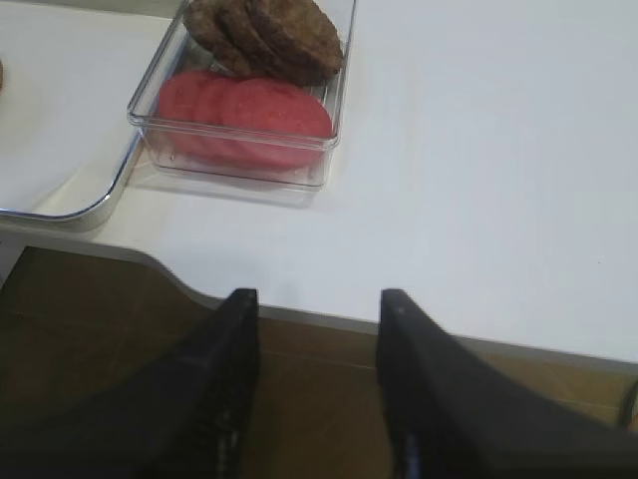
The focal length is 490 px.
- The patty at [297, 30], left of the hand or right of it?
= left
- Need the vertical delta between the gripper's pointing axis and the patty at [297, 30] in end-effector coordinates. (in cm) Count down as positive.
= -7.4
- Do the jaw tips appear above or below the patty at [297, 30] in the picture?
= below
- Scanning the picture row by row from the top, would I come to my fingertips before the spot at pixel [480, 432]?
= yes
